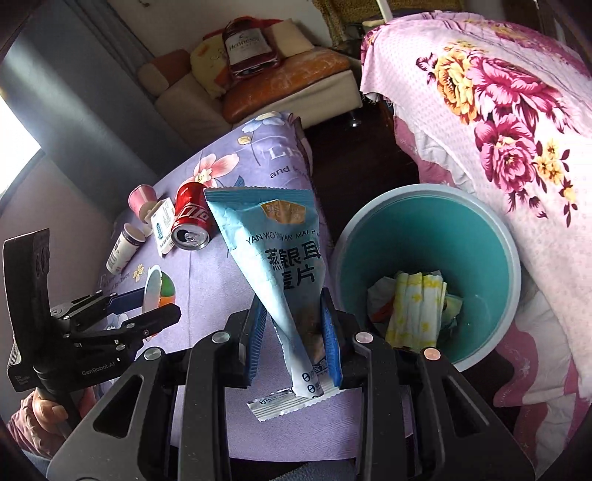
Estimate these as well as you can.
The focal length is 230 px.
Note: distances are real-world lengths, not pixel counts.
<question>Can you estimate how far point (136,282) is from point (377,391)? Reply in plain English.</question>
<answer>About 43.9 centimetres apart.</answer>
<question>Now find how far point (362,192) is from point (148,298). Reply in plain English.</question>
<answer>It's about 89.6 centimetres.</answer>
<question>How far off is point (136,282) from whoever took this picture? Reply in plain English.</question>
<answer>Estimated at 35.0 centimetres.</answer>
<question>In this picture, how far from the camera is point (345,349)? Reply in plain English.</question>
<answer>Looks like 7.4 centimetres.</answer>
